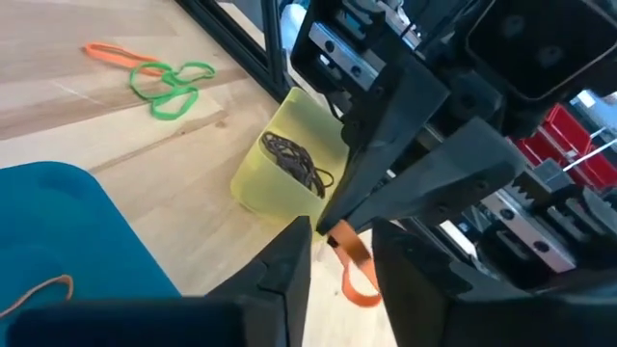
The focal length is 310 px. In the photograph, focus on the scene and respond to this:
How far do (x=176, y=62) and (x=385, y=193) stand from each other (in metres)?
0.37

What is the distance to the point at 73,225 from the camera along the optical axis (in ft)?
0.56

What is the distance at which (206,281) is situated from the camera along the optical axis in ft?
0.78

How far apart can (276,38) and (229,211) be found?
293 millimetres

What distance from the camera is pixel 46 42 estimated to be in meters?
0.28

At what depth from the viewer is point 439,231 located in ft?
1.82

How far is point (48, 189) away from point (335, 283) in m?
0.26

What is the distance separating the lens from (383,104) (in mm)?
135

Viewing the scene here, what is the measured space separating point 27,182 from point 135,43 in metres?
0.27

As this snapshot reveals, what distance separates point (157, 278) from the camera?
15.7cm

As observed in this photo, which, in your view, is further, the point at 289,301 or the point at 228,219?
the point at 228,219

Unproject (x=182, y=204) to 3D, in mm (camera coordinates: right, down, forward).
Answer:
(-109, 25, 268)

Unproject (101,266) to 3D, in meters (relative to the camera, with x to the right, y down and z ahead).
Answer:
(-0.116, 0.051, 0.173)

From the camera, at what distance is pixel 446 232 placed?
0.57 meters

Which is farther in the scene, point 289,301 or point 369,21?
point 369,21

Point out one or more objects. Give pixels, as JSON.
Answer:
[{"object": "orange rubber band", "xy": [356, 270]}]

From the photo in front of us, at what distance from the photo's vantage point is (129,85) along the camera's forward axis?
31.4 cm

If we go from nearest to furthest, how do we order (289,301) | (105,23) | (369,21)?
(289,301) → (369,21) → (105,23)
